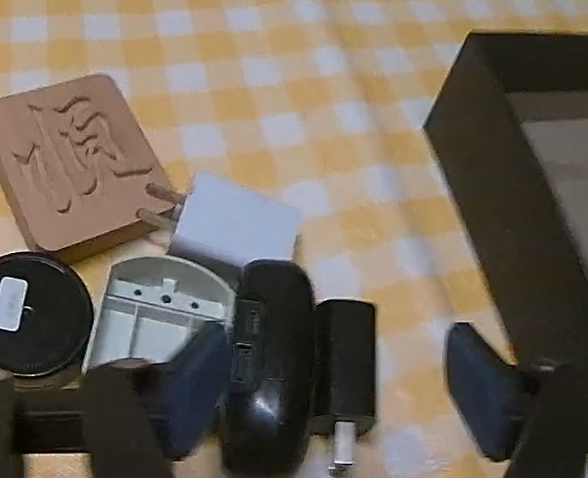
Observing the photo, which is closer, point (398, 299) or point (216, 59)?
point (398, 299)

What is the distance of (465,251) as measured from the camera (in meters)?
0.290

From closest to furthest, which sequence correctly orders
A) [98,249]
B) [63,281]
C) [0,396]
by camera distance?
[0,396], [63,281], [98,249]

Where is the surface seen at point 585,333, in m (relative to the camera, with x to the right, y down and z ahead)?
(0.106, 0.036, 0.214)

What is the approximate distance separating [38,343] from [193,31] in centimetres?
19.1

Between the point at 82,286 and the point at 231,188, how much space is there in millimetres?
70

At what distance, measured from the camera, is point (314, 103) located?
315 mm

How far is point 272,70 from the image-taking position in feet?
1.056

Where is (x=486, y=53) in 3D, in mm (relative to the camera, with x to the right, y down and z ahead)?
(91, -87, 281)

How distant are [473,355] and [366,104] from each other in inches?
8.75

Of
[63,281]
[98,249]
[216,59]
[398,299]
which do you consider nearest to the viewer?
[63,281]

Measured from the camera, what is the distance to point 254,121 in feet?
0.998

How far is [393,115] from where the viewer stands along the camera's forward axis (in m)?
0.325

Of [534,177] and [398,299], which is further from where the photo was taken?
[398,299]

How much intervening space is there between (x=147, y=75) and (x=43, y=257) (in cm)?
12.1

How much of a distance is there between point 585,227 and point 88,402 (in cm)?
28.5

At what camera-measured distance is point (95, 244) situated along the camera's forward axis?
0.239 metres

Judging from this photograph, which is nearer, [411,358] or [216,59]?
[411,358]

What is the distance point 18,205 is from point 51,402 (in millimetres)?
157

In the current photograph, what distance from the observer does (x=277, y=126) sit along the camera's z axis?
0.305m

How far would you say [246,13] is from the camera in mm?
339

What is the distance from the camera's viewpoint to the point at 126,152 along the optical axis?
0.259 metres

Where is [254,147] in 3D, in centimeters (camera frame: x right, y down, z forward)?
(-1.9, -4.3, 29.6)
